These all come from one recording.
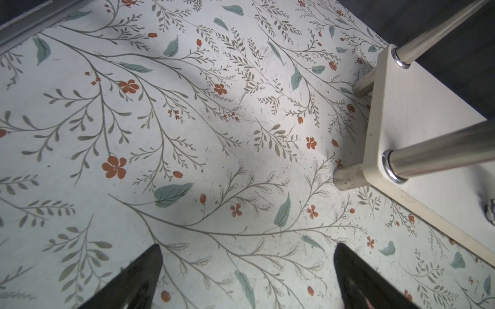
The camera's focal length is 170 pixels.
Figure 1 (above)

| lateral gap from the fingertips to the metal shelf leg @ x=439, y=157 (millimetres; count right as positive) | +142 |
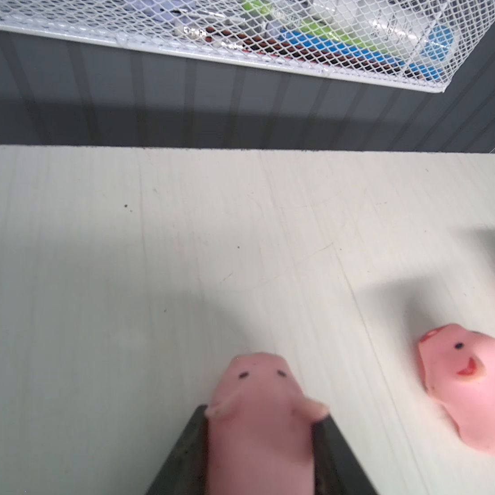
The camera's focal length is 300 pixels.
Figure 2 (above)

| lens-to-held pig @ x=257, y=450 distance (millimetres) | 78 |
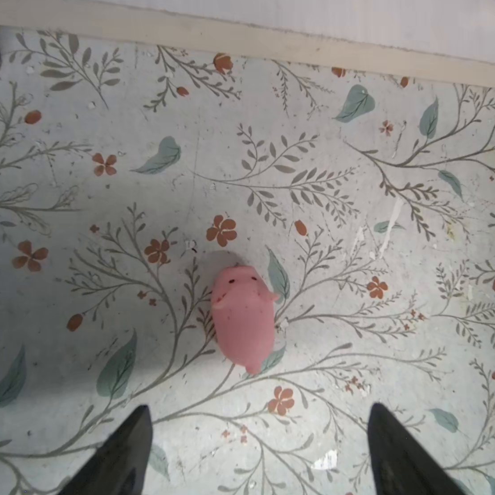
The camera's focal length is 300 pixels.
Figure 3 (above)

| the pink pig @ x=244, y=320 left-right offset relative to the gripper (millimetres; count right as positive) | -6 |
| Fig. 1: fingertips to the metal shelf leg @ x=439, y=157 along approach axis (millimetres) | 50 |
